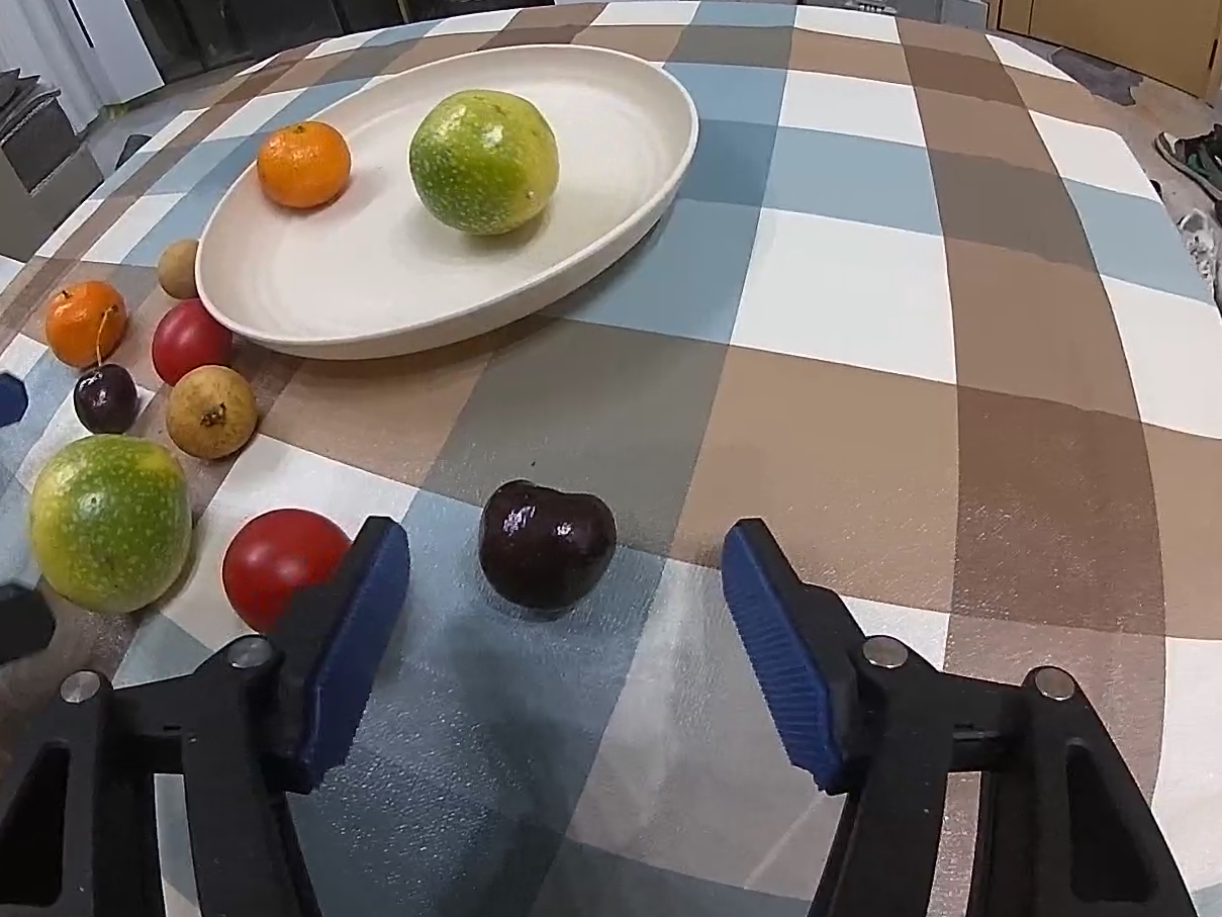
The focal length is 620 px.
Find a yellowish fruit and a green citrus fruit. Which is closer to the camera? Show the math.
Yellowish fruit: pixel (210, 401), depth ≈ 17.1 cm
Green citrus fruit: pixel (485, 169), depth ≈ 19.2 cm
Comparison: 17.1 < 19.2
Closer to the camera: yellowish fruit
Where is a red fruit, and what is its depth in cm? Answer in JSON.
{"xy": [283, 552], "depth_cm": 12.8}
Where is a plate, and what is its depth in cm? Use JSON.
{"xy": [351, 278], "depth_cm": 23.1}
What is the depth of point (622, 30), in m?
0.36
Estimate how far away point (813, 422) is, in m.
0.16
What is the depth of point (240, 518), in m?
0.17
